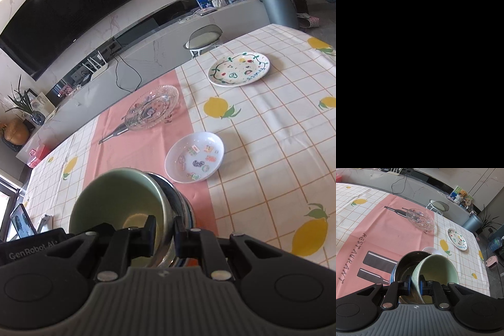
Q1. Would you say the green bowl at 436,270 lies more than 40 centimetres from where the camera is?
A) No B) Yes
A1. A

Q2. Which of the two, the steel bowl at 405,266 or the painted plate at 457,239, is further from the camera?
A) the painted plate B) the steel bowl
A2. A

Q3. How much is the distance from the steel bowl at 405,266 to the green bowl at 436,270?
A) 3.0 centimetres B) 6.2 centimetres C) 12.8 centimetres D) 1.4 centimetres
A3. B

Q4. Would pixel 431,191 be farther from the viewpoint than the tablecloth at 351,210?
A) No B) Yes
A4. B

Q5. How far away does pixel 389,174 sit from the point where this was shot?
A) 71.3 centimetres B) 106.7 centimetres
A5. B

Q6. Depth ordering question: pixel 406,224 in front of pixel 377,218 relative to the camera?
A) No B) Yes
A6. A

